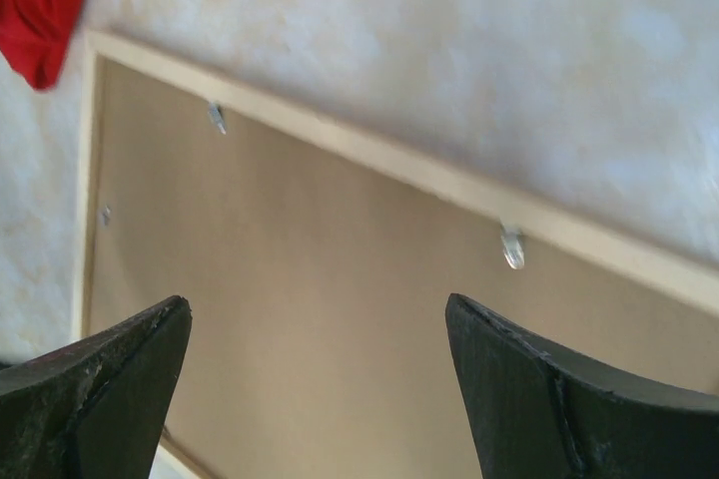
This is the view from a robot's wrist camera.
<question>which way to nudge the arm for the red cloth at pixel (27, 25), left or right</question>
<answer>left</answer>
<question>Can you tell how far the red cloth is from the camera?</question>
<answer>approximately 313 millimetres</answer>
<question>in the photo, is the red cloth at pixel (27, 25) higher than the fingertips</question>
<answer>yes</answer>
